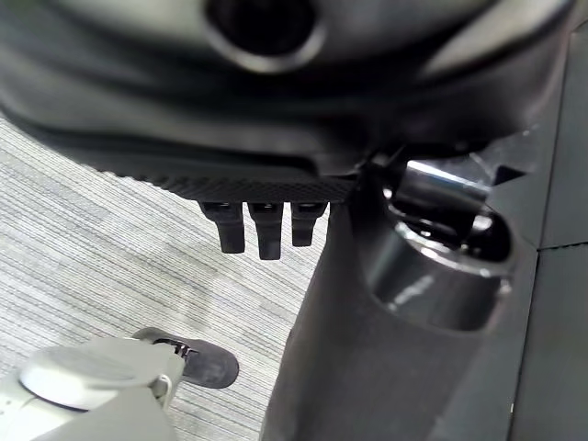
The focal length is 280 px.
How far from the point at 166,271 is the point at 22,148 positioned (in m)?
0.30

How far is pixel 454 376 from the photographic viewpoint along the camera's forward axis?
0.07 m

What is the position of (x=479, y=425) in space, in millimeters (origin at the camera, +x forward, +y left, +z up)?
(565, -346, -389)

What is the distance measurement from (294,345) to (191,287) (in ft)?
1.67

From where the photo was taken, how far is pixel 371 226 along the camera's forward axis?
0.202ft

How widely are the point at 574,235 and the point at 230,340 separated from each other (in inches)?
31.99

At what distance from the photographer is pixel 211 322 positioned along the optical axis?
0.55 m

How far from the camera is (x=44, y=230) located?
1.495ft

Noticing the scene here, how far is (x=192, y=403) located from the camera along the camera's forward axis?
522 millimetres

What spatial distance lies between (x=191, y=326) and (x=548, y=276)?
2.603 ft

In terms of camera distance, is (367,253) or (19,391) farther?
(19,391)

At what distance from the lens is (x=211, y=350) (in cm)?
51.5

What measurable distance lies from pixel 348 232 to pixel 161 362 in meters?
0.29

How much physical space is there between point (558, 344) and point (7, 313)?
98.5cm

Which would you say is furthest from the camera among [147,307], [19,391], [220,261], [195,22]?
[220,261]

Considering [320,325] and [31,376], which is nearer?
[320,325]

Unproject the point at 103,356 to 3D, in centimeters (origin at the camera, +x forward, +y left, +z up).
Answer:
(23.2, 17.0, -10.2)

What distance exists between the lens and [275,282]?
2.021ft

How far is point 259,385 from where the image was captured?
576 millimetres

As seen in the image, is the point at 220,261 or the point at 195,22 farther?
the point at 220,261

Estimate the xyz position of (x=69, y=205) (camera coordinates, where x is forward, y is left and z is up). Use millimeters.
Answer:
(474, 407, 48)

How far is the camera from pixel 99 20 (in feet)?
0.13

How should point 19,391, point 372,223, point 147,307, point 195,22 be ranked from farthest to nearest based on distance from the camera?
point 147,307 > point 19,391 > point 372,223 > point 195,22
